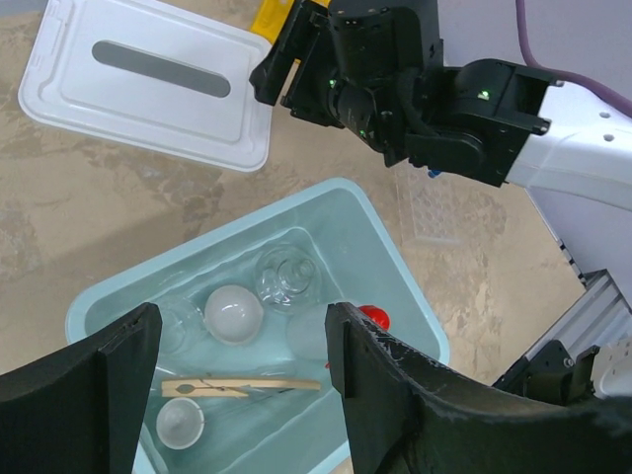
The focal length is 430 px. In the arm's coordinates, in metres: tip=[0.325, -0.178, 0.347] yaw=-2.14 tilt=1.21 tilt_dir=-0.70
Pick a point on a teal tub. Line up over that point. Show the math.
Teal tub: pixel (277, 434)
Where the gripper would land: (156, 368)
Gap right in the image ≈ 0.128 m
Gap up in the image ≈ -0.064 m
Image right, in the arm's axes = (cos(yaw), sin(yaw)) = (cos(-2.14), sin(-2.14)) = (-0.539, -0.842)
Image up, in the arm's axes = (-sin(yaw), cos(yaw)) = (0.842, -0.539)
Move = gap right × image right + gap up × image up = 0.128 × (-0.539, -0.842) + (-0.064) × (0.842, -0.539) = (-0.123, -0.073) m
Goal = tip + move = (0.325, -0.178) + (-0.123, -0.073) = (0.202, -0.251) m
Distance to move = √((-0.123)² + (-0.073)²) = 0.143 m
Already lined up (within 0.02 m)? 0.143 ≥ 0.02, so no
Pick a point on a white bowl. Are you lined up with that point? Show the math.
White bowl: pixel (234, 311)
Where the gripper would land: (156, 368)
Gap right in the image ≈ 0.075 m
Gap up in the image ≈ 0.060 m
Image right, in the arm's axes = (cos(yaw), sin(yaw)) = (cos(-2.14), sin(-2.14)) = (-0.539, -0.842)
Image up, in the arm's axes = (-sin(yaw), cos(yaw)) = (0.842, -0.539)
Move = gap right × image right + gap up × image up = 0.075 × (-0.539, -0.842) + 0.060 × (0.842, -0.539) = (0.010, -0.095) m
Goal = tip + move = (0.325, -0.178) + (0.010, -0.095) = (0.335, -0.273) m
Distance to move = √(0.010² + (-0.095)²) = 0.096 m
Lined up (within 0.02 m)? 0.096 ≥ 0.02, so no
